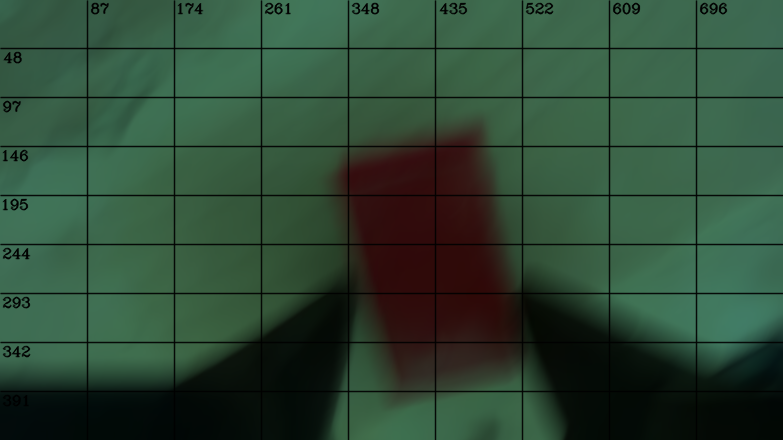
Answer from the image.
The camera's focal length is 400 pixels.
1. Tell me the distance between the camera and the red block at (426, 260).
9 centimeters.
